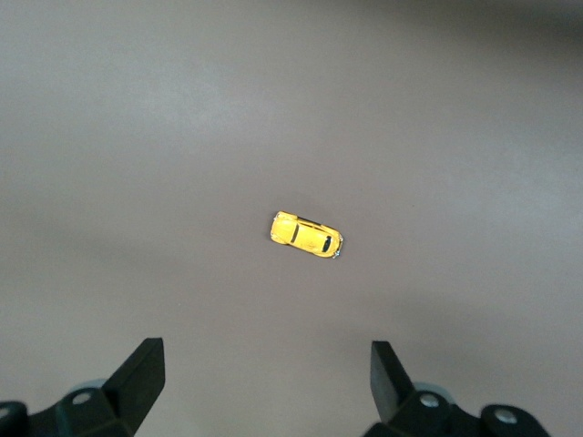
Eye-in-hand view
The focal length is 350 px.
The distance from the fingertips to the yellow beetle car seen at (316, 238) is 0.36 m.
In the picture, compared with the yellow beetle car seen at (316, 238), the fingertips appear lower.
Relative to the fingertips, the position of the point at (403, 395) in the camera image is lower.
